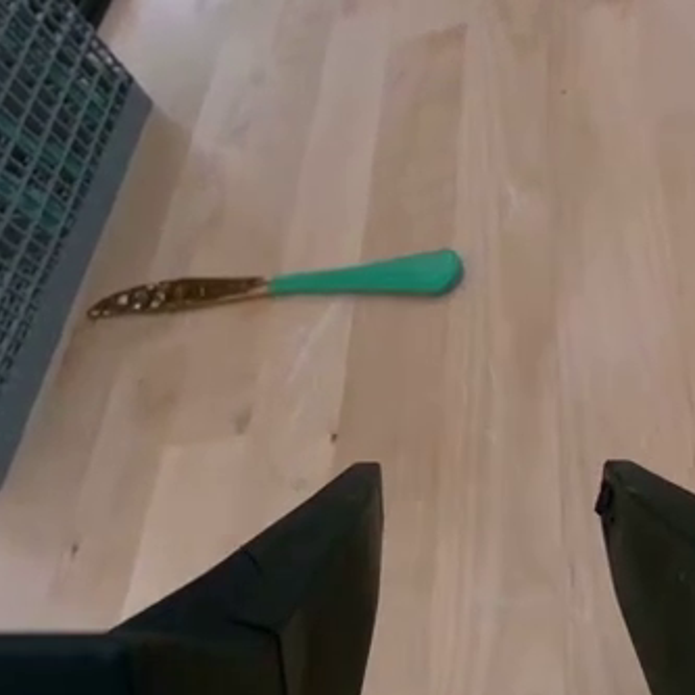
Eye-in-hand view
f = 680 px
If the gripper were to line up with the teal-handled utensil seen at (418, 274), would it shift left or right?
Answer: Left, judging by the image.
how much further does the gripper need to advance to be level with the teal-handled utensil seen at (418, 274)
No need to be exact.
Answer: Approx. 0.20m.
